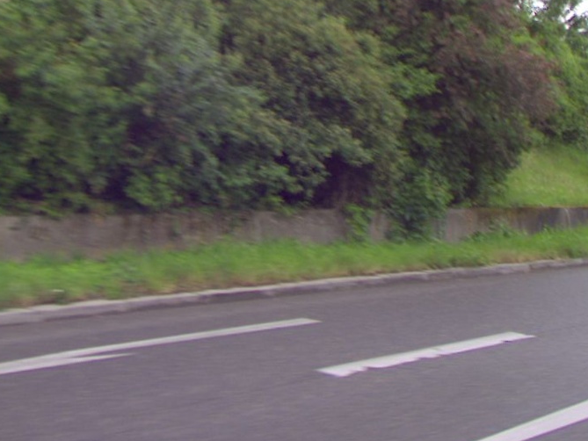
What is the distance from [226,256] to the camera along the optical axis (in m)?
11.3

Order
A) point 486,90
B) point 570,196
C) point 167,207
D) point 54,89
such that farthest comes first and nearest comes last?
point 570,196, point 486,90, point 167,207, point 54,89

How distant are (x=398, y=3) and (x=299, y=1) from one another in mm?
3066

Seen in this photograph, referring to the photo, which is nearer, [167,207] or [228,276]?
[228,276]

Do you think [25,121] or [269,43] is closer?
[25,121]

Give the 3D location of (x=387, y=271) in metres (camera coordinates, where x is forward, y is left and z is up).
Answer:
(13.11, -1.31, -0.71)

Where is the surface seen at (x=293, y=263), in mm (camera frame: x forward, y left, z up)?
(11883, 30, -555)

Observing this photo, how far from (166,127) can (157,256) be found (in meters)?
2.07

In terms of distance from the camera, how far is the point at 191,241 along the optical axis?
13.0m

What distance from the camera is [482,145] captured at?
19.2m

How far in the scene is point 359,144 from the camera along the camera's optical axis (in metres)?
15.0

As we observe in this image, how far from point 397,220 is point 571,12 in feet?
69.8

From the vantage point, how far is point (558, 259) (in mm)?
16245

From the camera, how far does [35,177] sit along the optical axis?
11.2 metres

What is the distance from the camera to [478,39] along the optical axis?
16.2 metres

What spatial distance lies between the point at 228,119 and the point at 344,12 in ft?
15.2

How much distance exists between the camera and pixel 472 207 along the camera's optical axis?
18.5 metres

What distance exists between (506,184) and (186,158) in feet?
39.2

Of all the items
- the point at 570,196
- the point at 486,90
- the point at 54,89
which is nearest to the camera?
the point at 54,89

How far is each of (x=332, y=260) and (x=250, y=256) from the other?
1.39 metres

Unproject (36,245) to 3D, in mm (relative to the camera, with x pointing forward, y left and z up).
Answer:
(11022, 3333, -325)

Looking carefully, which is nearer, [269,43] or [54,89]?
[54,89]

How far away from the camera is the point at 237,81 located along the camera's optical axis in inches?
564
